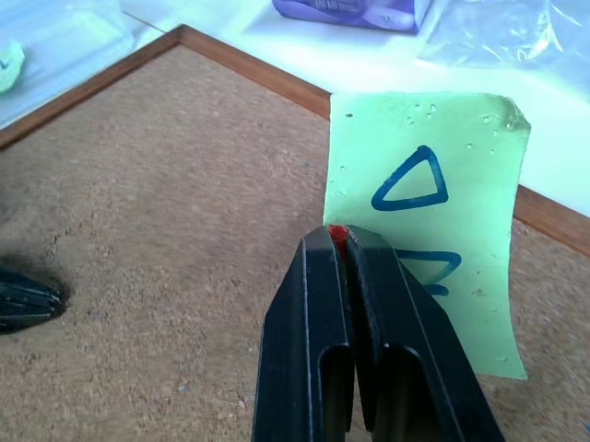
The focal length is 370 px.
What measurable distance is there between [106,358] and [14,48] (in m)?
0.326

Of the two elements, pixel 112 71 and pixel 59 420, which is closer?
pixel 59 420

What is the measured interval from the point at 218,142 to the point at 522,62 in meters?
0.201

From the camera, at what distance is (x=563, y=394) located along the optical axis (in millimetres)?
125

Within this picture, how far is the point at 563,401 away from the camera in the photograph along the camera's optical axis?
124 millimetres

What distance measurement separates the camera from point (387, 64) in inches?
9.92

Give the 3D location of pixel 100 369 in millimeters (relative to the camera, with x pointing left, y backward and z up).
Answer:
(77, -146, -61)

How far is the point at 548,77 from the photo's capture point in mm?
223

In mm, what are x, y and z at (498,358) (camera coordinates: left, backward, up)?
(-55, -95, -37)

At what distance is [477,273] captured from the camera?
0.098 m

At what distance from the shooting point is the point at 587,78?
0.215 meters

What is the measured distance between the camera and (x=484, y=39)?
24.6cm

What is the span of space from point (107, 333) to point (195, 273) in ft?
0.146

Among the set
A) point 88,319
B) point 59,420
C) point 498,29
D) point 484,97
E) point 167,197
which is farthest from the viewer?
point 498,29

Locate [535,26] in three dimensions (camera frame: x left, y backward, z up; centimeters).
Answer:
(-16.4, -23.9, 13.0)

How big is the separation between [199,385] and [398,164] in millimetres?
109

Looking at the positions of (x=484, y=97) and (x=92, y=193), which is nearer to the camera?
(x=484, y=97)

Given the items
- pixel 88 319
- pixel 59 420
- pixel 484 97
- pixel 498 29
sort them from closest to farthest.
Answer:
pixel 484 97 → pixel 59 420 → pixel 88 319 → pixel 498 29

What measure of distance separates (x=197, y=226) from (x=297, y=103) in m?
0.102

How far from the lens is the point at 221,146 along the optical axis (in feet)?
0.693

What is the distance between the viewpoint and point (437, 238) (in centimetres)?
9.9

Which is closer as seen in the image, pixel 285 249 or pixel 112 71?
pixel 285 249

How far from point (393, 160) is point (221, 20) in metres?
0.283
